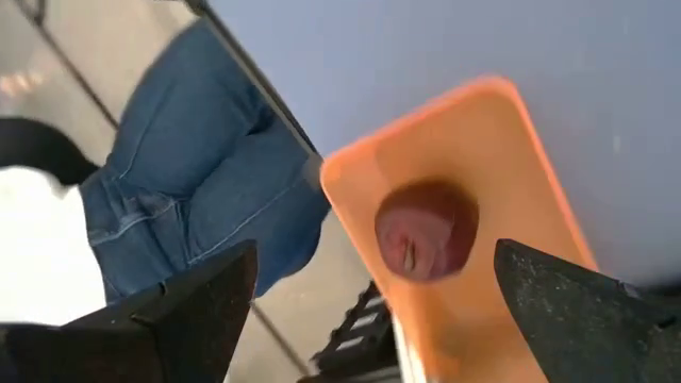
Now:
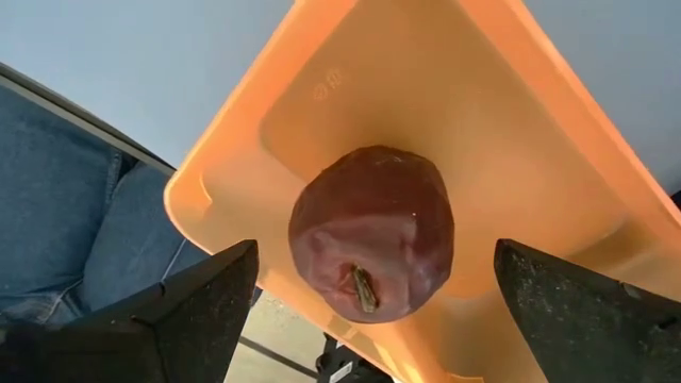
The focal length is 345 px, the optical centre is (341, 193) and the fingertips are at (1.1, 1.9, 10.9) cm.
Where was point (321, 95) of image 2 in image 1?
[424, 140]
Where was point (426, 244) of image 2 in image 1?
[453, 242]
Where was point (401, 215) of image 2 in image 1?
[446, 221]
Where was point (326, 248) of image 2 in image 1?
[398, 225]
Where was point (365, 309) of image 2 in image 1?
[405, 266]
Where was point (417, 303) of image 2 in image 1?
[435, 274]
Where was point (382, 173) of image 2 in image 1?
[443, 194]
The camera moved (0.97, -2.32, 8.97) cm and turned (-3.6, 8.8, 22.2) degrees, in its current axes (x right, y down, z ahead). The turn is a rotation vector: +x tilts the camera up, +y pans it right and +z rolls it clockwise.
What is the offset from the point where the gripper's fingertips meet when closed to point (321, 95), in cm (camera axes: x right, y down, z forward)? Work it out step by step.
In image 1: (424, 140)
Lens distortion: small
With the camera's turn undone = (424, 140) rotated by (3.6, -8.8, -22.2) degrees = (342, 102)
Shift in x = 342 - 321 = 21 px
Pixels from centre = 342 - 341 = 1 px
Depth = (focal length · move right - pixels from centre · move ahead) / shift = (345 · 0.97 - 1 · 8.97) / 21 = (334.65 - 8.97) / 21 = 325.68 / 21 = 15.5 cm
Right of the camera = (x - centre x) · depth / focal length = (321 - 341) · 15.5 / 345 = -0.9 cm
Down from the camera = (y - centre y) · depth / focal length = (95 - 193) · 15.5 / 345 = -4.4 cm
From the fingertips = (right, down, depth) - fingertips = (-0.9, -4.4, 15.5) - (1.1, 1.9, 10.9) = (-2.0, -6.3, 4.6) cm
Would the fingertips close on that exact spot? no
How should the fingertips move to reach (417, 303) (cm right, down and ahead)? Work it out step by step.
In image 1: (435, 274)
Lens distortion: small
With the camera's turn undone = (435, 274) rotated by (3.6, -8.8, -22.2) degrees = (399, 220)
Shift in y = 220 - 303 = -83 px
Pixels from centre = 220 - 193 = 27 px
Depth = (focal length · move down - pixels from centre · move ahead) / shift = (345 · (-2.32) - 27 · 8.97) / (-83) = (-800.4 - 242.19) / (-83) = -1042.59 / (-83) = 12.6 cm
Right of the camera = (x - centre x) · depth / focal length = (417 - 341) · 12.6 / 345 = 2.8 cm
Down from the camera = (y - centre y) · depth / focal length = (303 - 193) · 12.6 / 345 = 4.0 cm
From the fingertips = (right, down, depth) - fingertips = (2.8, 4.0, 12.6) - (1.1, 1.9, 10.9) = (1.7, 2.1, 1.7) cm
Would the fingertips close on that exact spot? no
